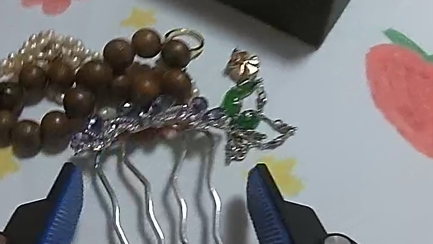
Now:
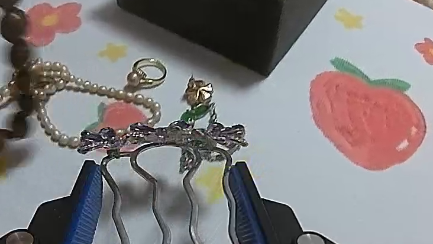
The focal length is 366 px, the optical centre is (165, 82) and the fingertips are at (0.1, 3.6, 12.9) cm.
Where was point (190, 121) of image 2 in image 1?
[234, 102]
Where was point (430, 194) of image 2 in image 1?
out of view
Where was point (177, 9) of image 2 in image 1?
out of view
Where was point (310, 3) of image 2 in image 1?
out of view
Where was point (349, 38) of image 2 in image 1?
[399, 8]
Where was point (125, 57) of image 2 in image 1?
[154, 24]
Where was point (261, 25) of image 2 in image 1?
out of view
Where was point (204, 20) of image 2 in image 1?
out of view
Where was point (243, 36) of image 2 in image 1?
[292, 1]
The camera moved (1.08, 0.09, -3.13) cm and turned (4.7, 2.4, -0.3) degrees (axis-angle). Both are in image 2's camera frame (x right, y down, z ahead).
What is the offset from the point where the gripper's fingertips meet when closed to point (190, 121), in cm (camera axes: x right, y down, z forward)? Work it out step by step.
Same point in image 1: (234, 102)
Lens distortion: small
With the camera's turn undone = (234, 102) rotated by (-4.7, -2.4, 0.3) degrees = (219, 132)
Disparity in x = 219 - 190 = 29 px
Pixels from centre = 219 - 165 = 54 px
Depth = (focal length * move right - pixels from centre * move ahead) / disparity = (366 * 1.08 - 54 * (-3.13)) / 29 = (395.28 - (-169.02)) / 29 = 564.3 / 29 = 19.5 cm
Right of the camera = (x - centre x) * depth / focal length = (190 - 165) * 19.5 / 366 = 1.3 cm
Down from the camera = (y - centre y) * depth / focal length = (121 - 82) * 19.5 / 366 = 2.1 cm
Offset = (right, down, depth) - fingertips = (1.3, 2.1, 19.5) - (0.1, 3.6, 12.9) = (1.2, -1.5, 6.6) cm
Between the fingers? no
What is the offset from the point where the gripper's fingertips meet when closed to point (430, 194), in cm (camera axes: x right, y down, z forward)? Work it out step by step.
Same point in image 1: out of view, so can't triangulate
Depth ≈ 15.0 cm
Right of the camera ≈ 14.1 cm
Down from the camera ≈ 6.0 cm
Offset = (right, down, depth) - fingertips = (14.1, 6.0, 15.0) - (0.1, 3.6, 12.9) = (14.0, 2.4, 2.1) cm
Between the fingers? no
